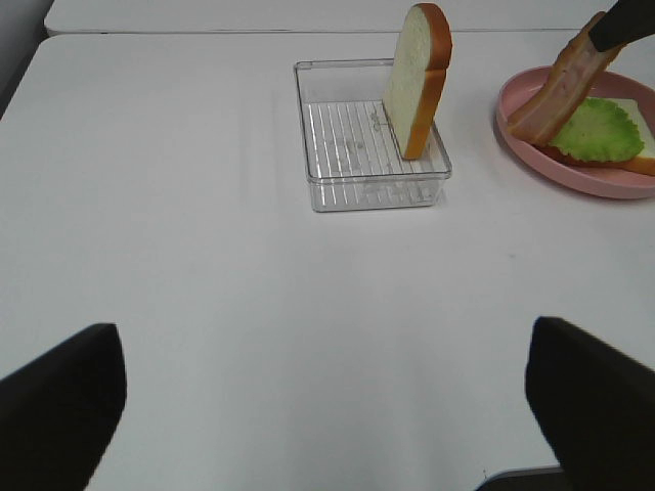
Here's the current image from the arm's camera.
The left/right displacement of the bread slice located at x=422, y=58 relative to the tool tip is 94 mm right.
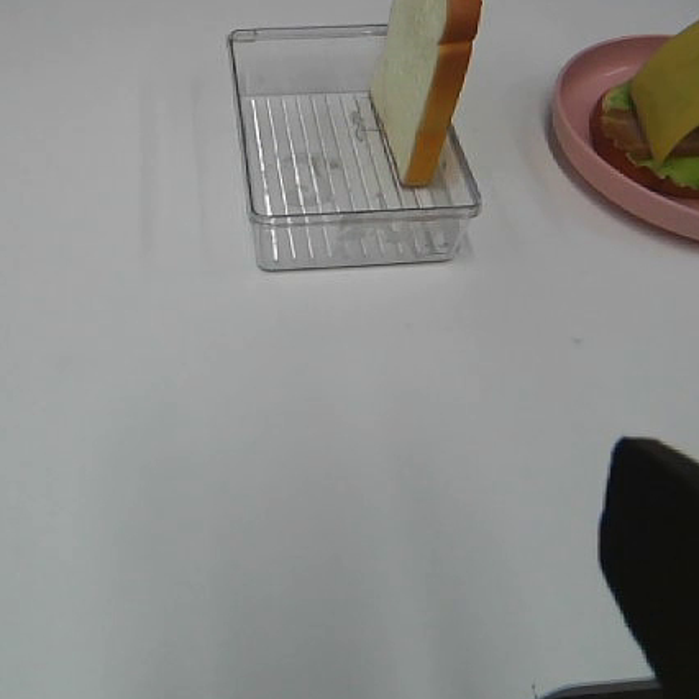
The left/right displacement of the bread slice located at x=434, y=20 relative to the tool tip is 94 mm right.
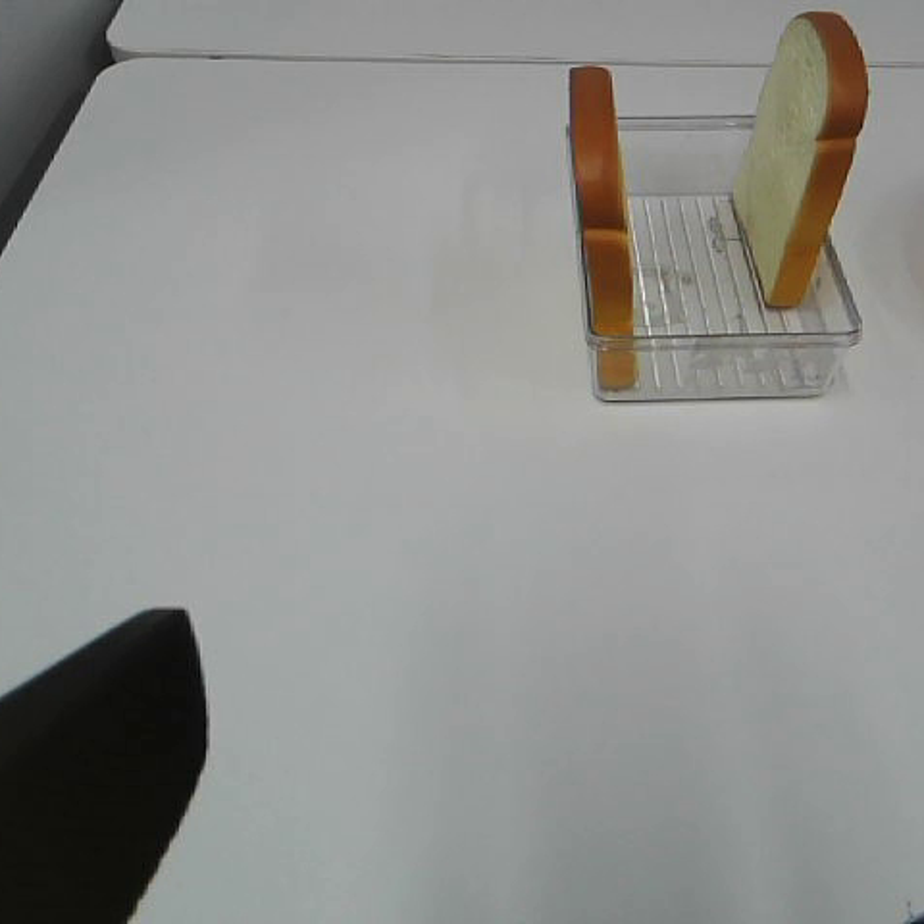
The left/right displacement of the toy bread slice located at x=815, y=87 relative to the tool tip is 116 mm right.
